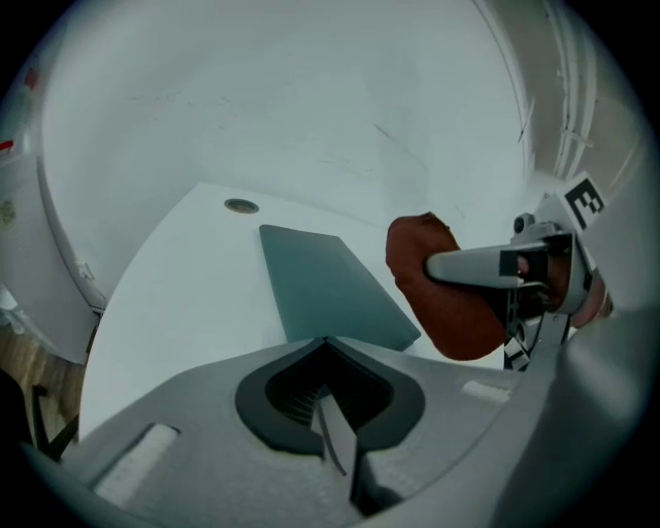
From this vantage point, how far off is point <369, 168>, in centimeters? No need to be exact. 46 cm.
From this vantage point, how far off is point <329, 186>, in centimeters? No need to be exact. 45 cm.
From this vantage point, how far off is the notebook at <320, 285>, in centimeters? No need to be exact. 17 cm.
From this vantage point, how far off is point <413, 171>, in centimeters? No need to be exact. 52 cm.
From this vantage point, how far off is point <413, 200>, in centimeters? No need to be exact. 61 cm.
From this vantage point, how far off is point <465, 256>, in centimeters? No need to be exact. 10 cm.
